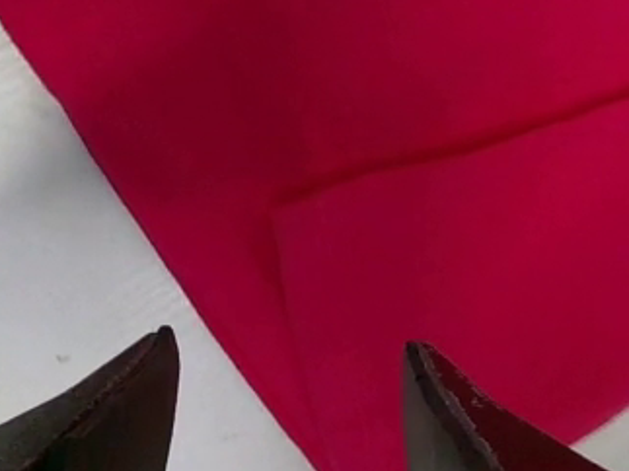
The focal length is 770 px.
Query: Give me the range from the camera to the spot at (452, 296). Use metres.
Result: 0.230
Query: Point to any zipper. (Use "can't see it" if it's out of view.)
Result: can't see it
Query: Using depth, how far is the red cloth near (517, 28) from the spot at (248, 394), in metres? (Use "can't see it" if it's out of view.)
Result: 0.133
